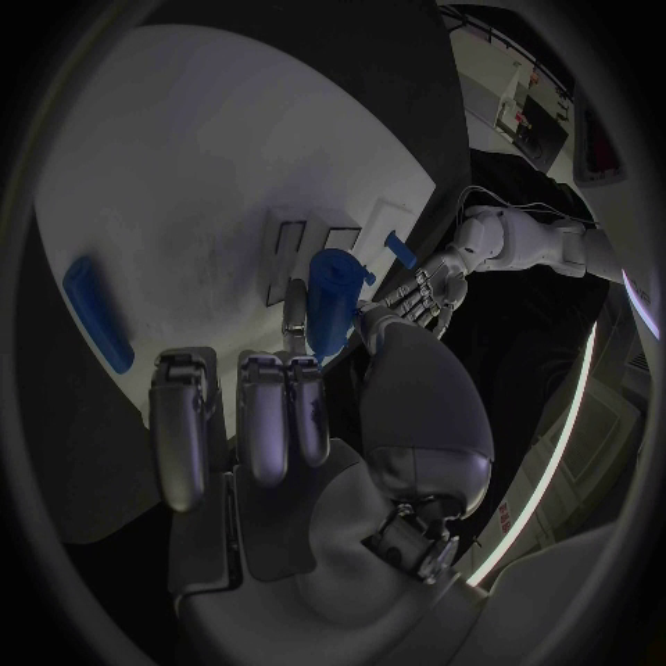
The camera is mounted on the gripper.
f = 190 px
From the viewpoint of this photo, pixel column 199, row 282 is 10 cm away.
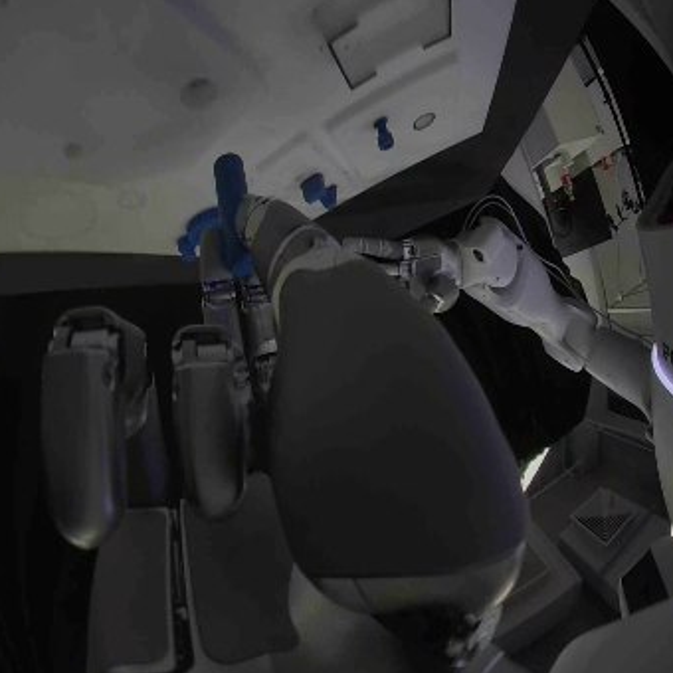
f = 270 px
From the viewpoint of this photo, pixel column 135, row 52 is 6 cm away.
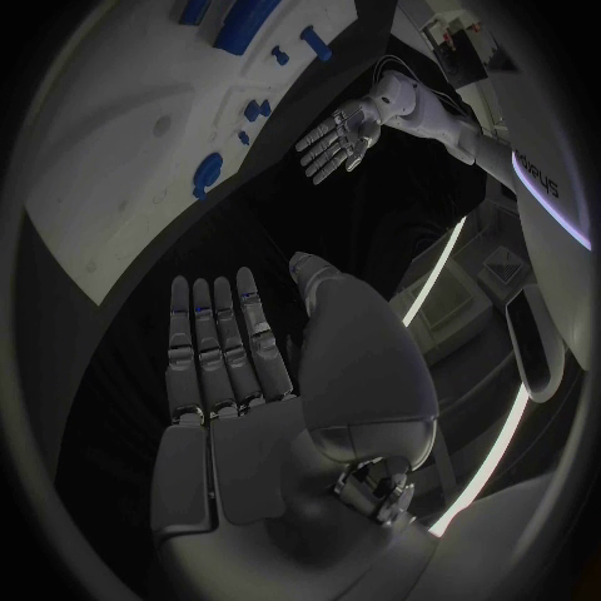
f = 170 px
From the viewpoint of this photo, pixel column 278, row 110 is 27 cm away.
